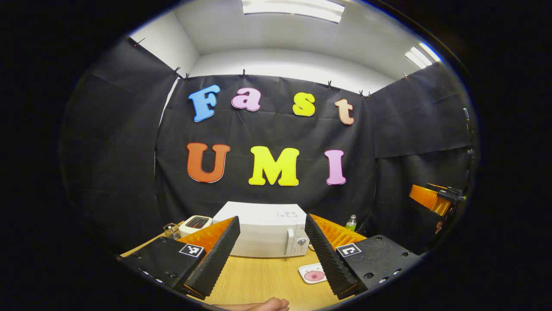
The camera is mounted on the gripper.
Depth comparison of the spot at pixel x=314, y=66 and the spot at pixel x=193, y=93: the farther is the spot at pixel x=314, y=66.
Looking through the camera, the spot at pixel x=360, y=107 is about 99.9 cm away.
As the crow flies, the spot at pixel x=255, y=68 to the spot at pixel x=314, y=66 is 67.4 cm.
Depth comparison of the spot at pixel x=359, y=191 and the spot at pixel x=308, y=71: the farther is the spot at pixel x=308, y=71.
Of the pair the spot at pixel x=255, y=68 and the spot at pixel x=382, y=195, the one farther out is the spot at pixel x=255, y=68.
